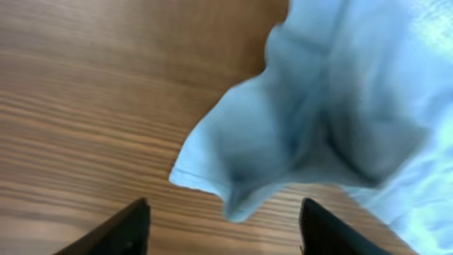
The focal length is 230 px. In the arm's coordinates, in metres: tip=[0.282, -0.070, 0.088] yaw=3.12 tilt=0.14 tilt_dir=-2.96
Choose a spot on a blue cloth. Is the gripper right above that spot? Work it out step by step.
Blue cloth: pixel (338, 120)
Spot straight below the gripper: (209, 117)
Offset right in the image ~ 0.114 m
Offset up in the image ~ -0.007 m
Image right, in the arm's axes = (cos(yaw), sin(yaw)) = (cos(3.12), sin(3.12)) = (-1.000, 0.022)
Image up, in the arm's axes = (-sin(yaw), cos(yaw)) = (-0.022, -1.000)
Move = offset right * image right + offset up * image up = 0.114 * (-1.000, 0.022) + (-0.007) * (-0.022, -1.000) = (-0.114, 0.010) m
New position = tip + move = (0.282, -0.070) + (-0.114, 0.010) = (0.168, -0.060) m
Distance to move = sqrt((-0.114)**2 + 0.010**2) = 0.114 m
Lined up (within 0.02 m)? 0.114 >= 0.02, so no
